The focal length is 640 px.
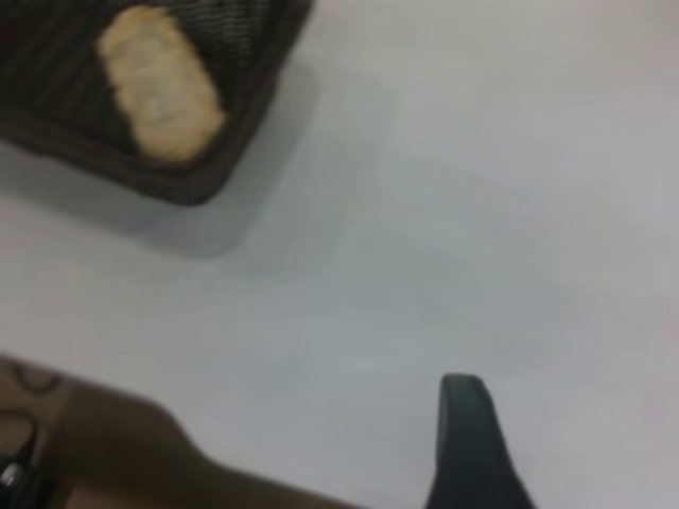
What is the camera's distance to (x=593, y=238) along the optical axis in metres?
0.474

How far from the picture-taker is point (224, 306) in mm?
446

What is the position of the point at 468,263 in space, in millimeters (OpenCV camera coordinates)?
(97, 3, 464)

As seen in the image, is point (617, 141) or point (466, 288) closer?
point (466, 288)

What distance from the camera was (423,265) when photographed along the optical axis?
46.2 centimetres

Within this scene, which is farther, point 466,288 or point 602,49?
point 602,49

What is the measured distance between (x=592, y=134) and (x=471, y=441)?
1.548ft

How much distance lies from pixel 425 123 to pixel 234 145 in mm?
170

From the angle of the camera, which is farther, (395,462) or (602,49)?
(602,49)

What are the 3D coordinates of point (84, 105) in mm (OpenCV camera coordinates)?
(-191, -119, 500)

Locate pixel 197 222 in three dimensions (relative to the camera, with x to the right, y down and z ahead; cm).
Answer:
(-10.0, -2.8, 47.5)

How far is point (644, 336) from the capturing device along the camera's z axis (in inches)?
17.43

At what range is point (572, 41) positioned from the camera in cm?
55.5

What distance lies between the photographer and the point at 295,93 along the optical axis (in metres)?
0.527

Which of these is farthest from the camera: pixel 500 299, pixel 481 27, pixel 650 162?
pixel 481 27

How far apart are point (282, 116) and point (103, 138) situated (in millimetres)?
137

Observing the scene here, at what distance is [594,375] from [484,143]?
194 mm

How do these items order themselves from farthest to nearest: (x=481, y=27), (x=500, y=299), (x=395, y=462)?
1. (x=481, y=27)
2. (x=500, y=299)
3. (x=395, y=462)

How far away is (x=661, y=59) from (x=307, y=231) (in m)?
0.339

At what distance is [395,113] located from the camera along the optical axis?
1.705ft

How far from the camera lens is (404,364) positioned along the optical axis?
1.414 feet

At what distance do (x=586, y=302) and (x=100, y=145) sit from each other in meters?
0.336

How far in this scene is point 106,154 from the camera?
38.3 centimetres
